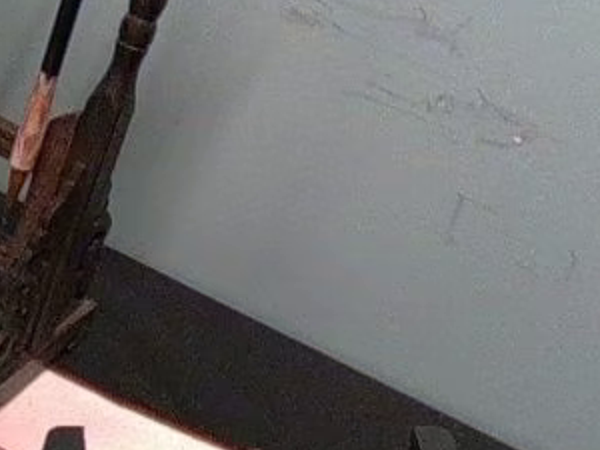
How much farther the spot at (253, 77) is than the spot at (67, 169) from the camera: 4.7 inches.
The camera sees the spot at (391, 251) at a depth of 16.4 inches.
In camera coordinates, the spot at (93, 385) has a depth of 13.5 inches.
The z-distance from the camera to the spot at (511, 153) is 15.4 inches.
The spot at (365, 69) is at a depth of 15.3 inches.
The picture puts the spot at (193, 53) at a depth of 15.8 inches.
